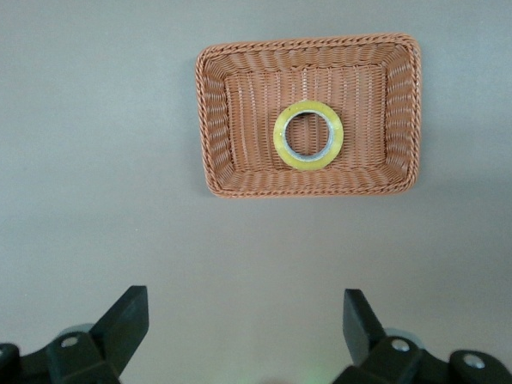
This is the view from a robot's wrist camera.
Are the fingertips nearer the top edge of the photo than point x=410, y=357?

yes

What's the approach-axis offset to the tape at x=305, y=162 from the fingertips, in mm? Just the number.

389

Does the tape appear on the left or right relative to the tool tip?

right

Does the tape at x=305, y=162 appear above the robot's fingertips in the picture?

yes

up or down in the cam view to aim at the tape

up

